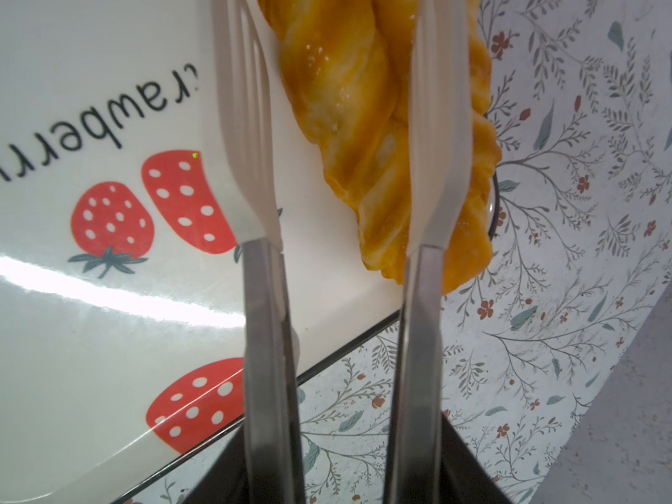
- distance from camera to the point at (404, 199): 13 centimetres
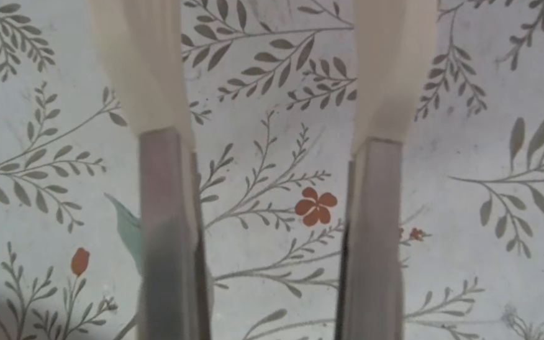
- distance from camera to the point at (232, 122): 16 centimetres
